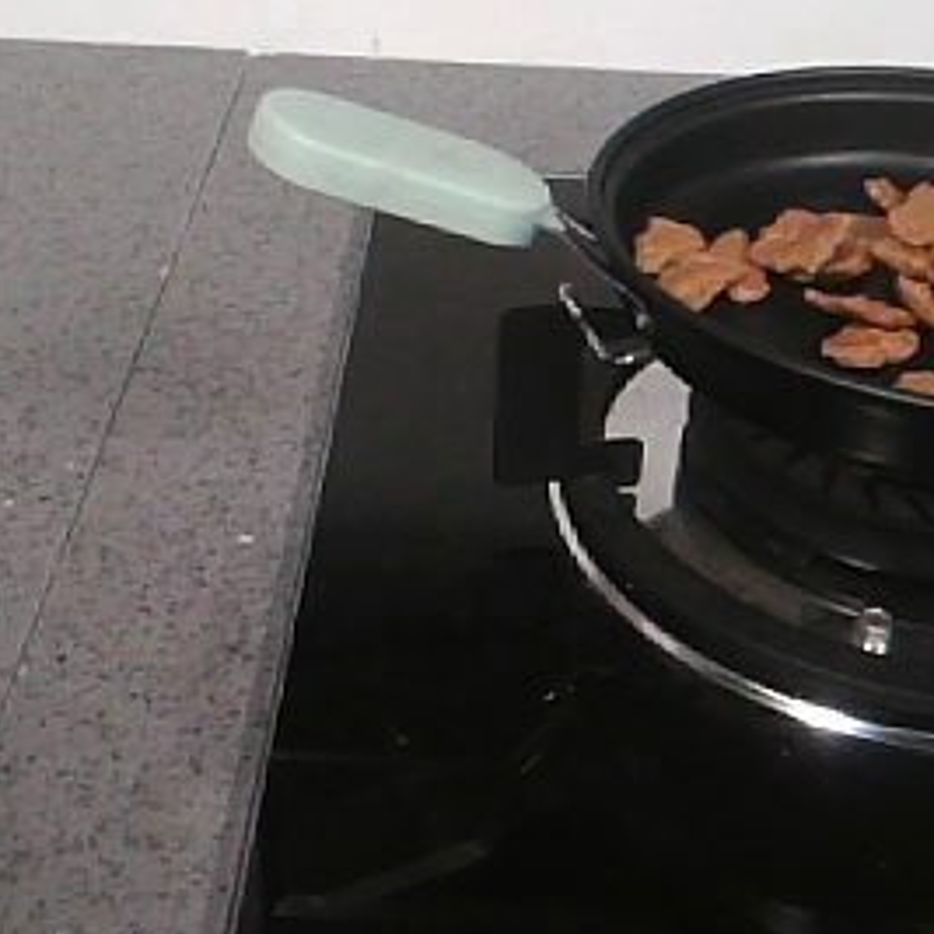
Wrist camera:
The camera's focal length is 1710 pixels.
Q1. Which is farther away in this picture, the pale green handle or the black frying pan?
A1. The black frying pan

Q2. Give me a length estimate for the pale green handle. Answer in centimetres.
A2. 6.6 cm

